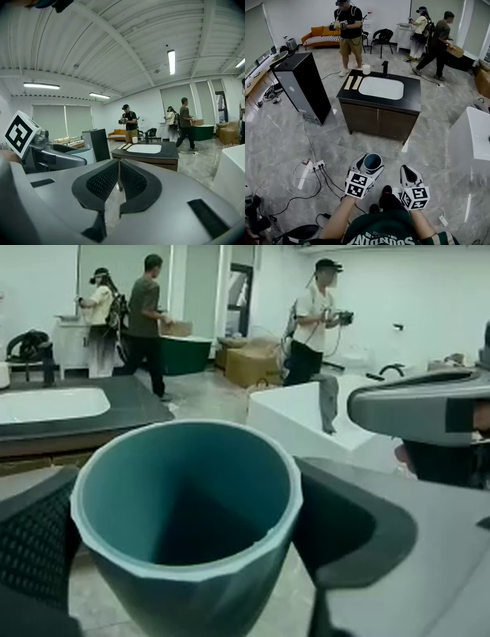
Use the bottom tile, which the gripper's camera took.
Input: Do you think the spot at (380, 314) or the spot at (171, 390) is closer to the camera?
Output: spot at (171, 390)
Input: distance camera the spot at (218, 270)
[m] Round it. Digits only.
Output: 3.5
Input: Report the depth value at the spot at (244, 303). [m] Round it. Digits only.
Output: 4.3
